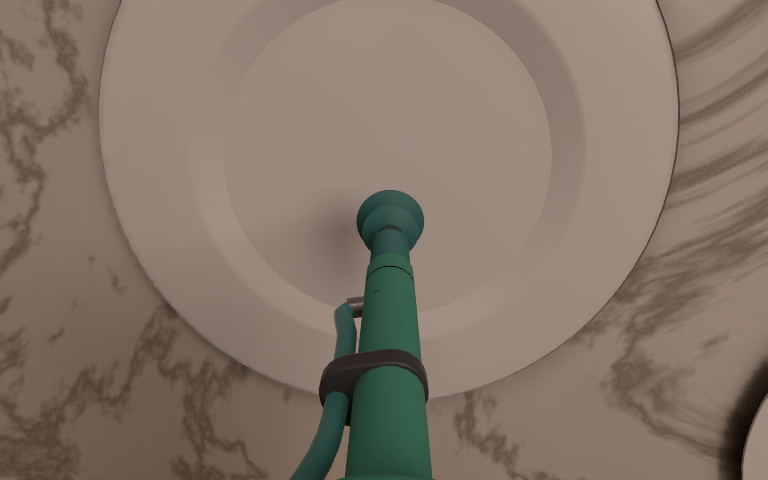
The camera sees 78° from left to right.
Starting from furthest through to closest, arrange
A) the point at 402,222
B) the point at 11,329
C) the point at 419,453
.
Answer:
the point at 11,329 > the point at 402,222 > the point at 419,453

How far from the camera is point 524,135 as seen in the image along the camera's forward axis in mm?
268

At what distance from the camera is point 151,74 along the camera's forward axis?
24.9 centimetres

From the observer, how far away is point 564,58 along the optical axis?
9.63 inches

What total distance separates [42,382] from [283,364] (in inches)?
7.23

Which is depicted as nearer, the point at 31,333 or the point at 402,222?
the point at 402,222

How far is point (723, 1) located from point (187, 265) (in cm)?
33.0

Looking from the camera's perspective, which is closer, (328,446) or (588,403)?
(328,446)

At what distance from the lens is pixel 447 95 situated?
259 mm

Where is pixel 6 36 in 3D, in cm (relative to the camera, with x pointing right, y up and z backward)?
(-20.2, 10.9, -25.4)

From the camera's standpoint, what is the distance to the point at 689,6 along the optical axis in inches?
9.67

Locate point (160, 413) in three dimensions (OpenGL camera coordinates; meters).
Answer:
(-0.168, -0.130, -0.357)

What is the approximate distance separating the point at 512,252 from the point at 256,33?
0.19 meters

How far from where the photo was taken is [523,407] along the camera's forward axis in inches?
13.84

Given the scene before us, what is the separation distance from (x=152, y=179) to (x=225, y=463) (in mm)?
236

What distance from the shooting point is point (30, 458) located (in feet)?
1.24

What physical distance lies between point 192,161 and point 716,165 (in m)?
0.30

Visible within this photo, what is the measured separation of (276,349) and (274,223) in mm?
87

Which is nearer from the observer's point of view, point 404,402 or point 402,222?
point 404,402

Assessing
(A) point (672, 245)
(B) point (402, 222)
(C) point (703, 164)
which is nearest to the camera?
(B) point (402, 222)

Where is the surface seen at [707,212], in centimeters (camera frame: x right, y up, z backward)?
(19.7, 1.7, -29.0)

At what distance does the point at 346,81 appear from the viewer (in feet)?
0.84

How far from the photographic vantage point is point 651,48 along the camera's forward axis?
241 mm
